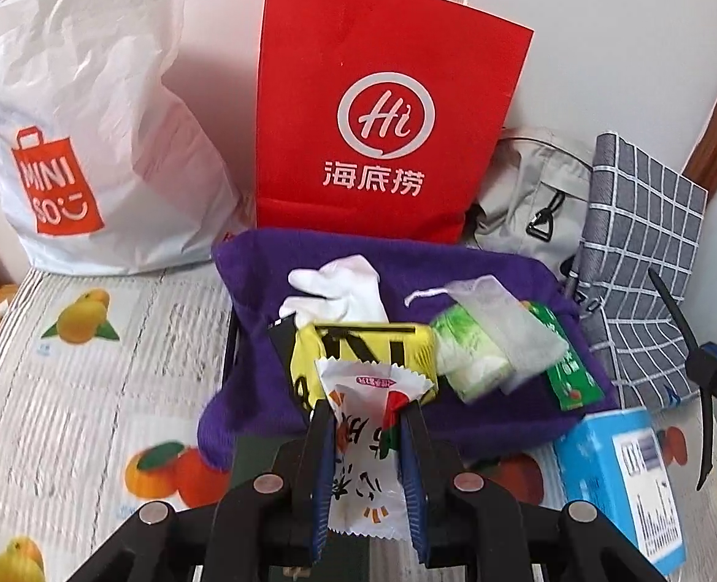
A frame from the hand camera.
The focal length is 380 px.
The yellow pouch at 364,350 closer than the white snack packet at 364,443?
no

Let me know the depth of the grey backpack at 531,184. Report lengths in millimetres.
385 millimetres

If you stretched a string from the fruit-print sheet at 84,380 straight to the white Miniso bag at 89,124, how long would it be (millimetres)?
201 millimetres

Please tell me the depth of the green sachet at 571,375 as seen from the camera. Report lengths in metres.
0.294 metres

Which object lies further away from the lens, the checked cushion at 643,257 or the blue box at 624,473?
the checked cushion

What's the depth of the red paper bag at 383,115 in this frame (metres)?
0.303 metres

